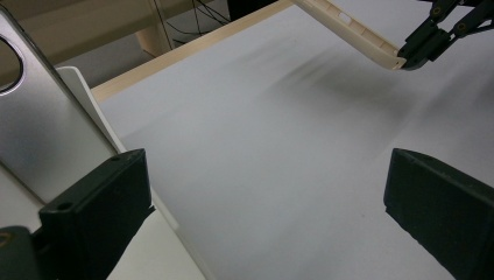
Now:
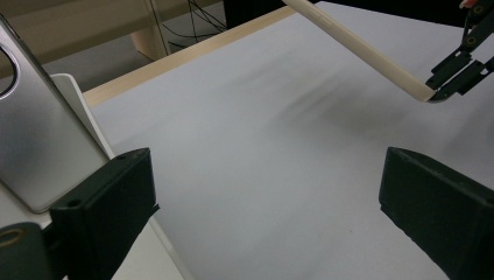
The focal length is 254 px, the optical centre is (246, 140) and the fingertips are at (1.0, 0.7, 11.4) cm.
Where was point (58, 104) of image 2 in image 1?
[65, 97]
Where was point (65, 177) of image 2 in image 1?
[76, 171]
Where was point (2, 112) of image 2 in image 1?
[10, 106]
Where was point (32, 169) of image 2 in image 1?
[41, 163]
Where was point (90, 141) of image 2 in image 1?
[98, 134]
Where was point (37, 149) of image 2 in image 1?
[46, 143]
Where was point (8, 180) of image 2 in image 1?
[19, 173]
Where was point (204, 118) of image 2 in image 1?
[210, 107]
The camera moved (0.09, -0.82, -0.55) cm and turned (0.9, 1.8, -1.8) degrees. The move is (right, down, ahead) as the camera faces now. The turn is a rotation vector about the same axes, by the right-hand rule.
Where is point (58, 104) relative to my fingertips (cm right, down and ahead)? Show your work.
Same point in image 1: (65, 97)
Lens distortion: small
Without the rotation = (65, 97) rotated by (-0.9, -1.8, 1.8) degrees = (55, 94)
Shift in y = 94 - 104 = -10 px
Pixels from centre = 94 - 140 = -46 px
Depth = (focal length · move down - pixels from centre · move ahead) / shift = (254 · (-0.82) - (-46) · (-0.55)) / (-10) = (-208.28 - 25.3) / (-10) = -233.58 / (-10) = 23.4 cm
Right of the camera ≈ -17.6 cm
Down from the camera ≈ -3.3 cm
From the fingertips = (right, down, depth) - fingertips = (-17.6, -3.3, 23.4) - (1.0, 0.7, 11.4) = (-18.6, -4.0, 12.0) cm
Would closing now pinch that exact spot? no
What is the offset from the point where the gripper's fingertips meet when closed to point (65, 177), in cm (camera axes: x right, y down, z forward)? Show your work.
Same point in image 1: (76, 171)
Lens distortion: small
Without the rotation = (76, 171) rotated by (-0.9, -1.8, 1.8) degrees = (63, 170)
Shift in y = 170 - 177 = -7 px, too small to triangulate
Estimated depth ≈ 24.6 cm
Right of the camera ≈ -17.8 cm
Down from the camera ≈ 3.7 cm
From the fingertips = (right, down, depth) - fingertips = (-17.8, 3.7, 24.6) - (1.0, 0.7, 11.4) = (-18.8, 3.0, 13.2) cm
Would closing now pinch that exact spot? no
